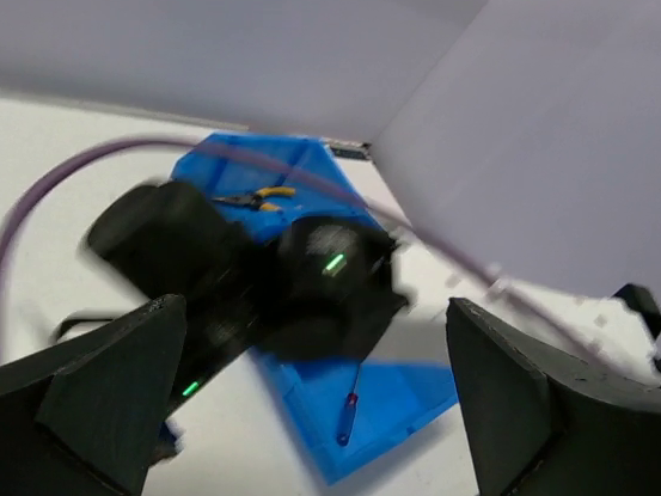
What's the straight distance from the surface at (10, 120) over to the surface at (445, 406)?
About 66.3cm.

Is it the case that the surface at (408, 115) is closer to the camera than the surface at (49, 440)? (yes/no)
No.

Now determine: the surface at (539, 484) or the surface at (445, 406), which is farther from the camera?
The surface at (445, 406).

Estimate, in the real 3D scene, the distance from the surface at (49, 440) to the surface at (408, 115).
About 106.9cm.

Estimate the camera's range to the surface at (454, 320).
About 13.8cm.

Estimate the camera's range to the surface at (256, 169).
About 73.8cm.

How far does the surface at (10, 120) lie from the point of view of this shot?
About 60.6cm.

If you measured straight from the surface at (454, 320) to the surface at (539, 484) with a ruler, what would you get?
About 6.0cm.

